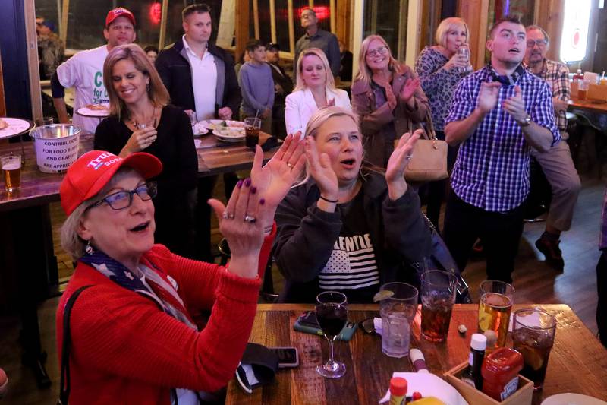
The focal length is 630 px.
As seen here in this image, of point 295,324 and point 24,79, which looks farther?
point 24,79

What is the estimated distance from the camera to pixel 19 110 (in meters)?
4.29

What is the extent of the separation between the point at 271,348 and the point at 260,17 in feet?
23.9

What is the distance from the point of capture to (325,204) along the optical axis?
1.99 meters

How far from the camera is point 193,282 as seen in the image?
1895mm

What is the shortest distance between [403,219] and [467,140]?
130 centimetres

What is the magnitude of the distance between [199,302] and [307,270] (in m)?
0.36

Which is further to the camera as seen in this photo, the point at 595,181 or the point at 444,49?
the point at 595,181

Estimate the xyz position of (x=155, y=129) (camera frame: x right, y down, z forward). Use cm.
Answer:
(-73, -36, 309)

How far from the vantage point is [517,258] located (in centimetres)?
451

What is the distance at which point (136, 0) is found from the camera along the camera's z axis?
8602 mm

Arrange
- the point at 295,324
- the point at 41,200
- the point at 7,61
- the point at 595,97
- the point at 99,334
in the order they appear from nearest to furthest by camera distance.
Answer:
the point at 99,334 → the point at 295,324 → the point at 41,200 → the point at 7,61 → the point at 595,97

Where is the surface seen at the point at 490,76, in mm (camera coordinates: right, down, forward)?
(937, -631, 3143)

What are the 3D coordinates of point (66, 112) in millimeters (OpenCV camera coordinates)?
(-1628, -615, 4305)

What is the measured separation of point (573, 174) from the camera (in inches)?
172

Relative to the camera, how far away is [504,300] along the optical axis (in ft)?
5.99

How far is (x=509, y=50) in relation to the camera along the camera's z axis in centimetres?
304

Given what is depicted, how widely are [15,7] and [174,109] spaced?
1.68 meters

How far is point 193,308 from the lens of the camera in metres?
1.94

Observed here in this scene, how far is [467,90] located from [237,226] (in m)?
2.18

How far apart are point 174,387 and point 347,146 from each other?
3.68 ft

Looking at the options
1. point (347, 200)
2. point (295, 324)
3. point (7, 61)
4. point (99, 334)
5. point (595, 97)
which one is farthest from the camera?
point (595, 97)
